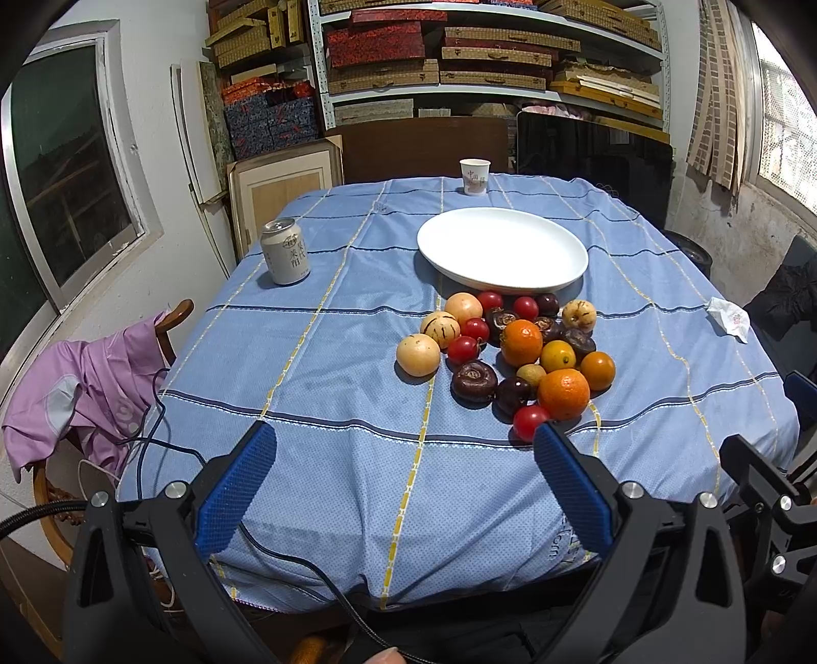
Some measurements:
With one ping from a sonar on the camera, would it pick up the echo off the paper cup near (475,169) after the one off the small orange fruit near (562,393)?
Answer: yes
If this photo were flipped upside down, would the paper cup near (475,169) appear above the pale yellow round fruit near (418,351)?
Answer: no
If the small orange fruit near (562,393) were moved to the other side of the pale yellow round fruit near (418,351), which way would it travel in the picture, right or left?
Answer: left
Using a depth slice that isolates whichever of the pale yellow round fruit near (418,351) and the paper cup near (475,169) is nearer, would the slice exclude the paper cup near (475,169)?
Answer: yes
